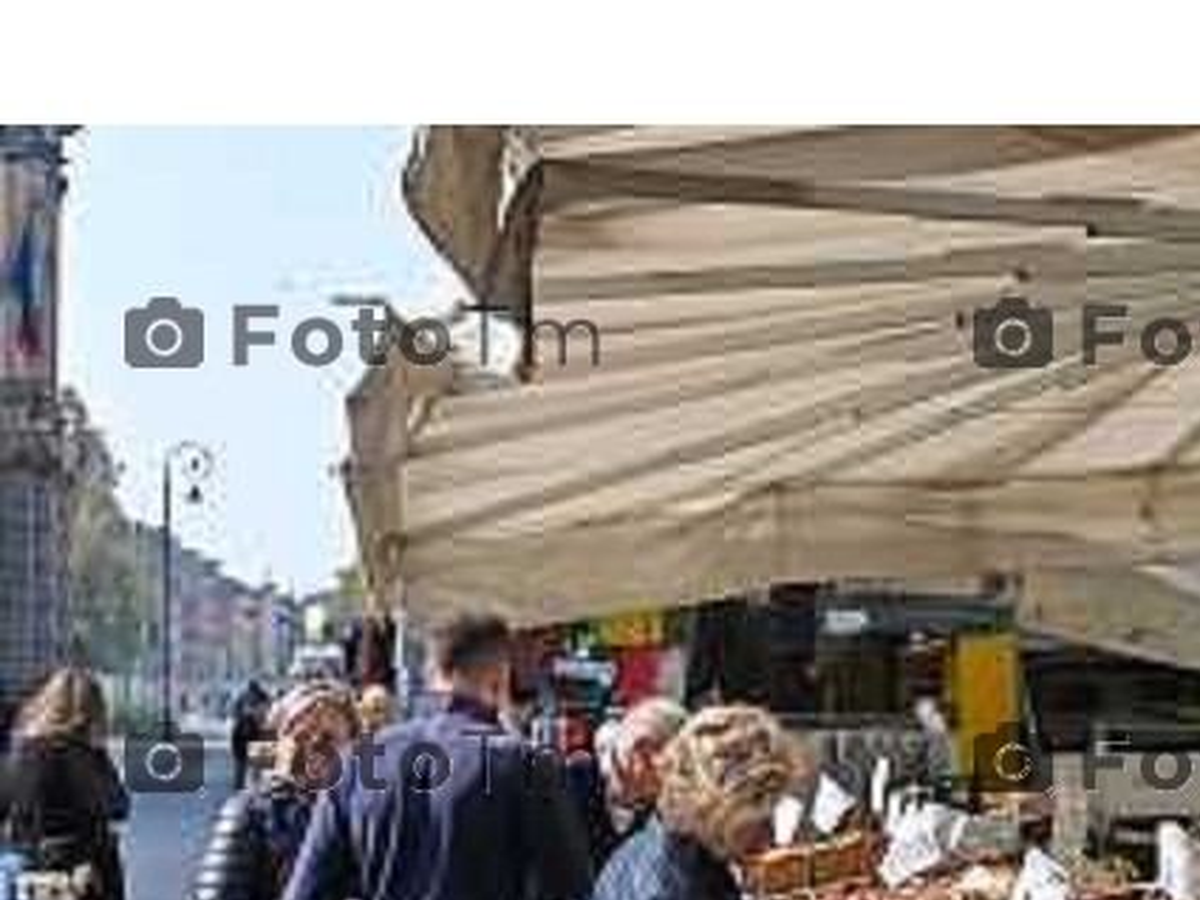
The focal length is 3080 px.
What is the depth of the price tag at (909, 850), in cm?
1032.0
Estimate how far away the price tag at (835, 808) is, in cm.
1157.0
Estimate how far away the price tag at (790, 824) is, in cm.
1180.9
